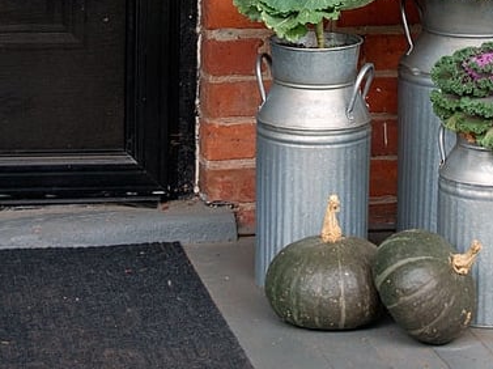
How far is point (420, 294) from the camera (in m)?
5.067
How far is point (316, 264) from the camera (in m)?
5.183
